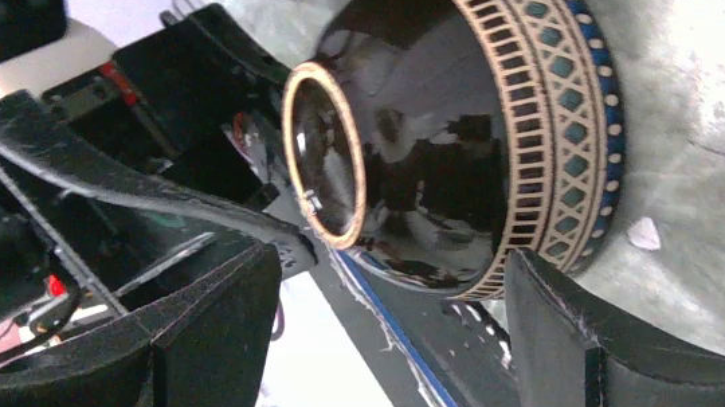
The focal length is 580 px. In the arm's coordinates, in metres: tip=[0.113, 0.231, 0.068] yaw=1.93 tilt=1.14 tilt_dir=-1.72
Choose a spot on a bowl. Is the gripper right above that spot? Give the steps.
Bowl: pixel (466, 172)
Going straight down, the gripper lands at: (401, 254)
Gap right in the picture ≈ 0.013 m
Gap up in the picture ≈ 0.025 m
Picture right, in the arm's axes = (cos(yaw), sin(yaw)) = (cos(1.93), sin(1.93)) = (-0.352, 0.936)
Picture up, in the arm's axes = (-sin(yaw), cos(yaw)) = (-0.936, -0.352)
Move = gap right × picture right + gap up × picture up = 0.013 × (-0.352, 0.936) + 0.025 × (-0.936, -0.352) = (-0.028, 0.003) m
New position = tip + move = (0.113, 0.231) + (-0.028, 0.003) = (0.085, 0.234) m
Distance to move = √((-0.028)² + 0.003²) = 0.028 m
Lined up (within 0.02 m)? 0.028 ≥ 0.02, so no
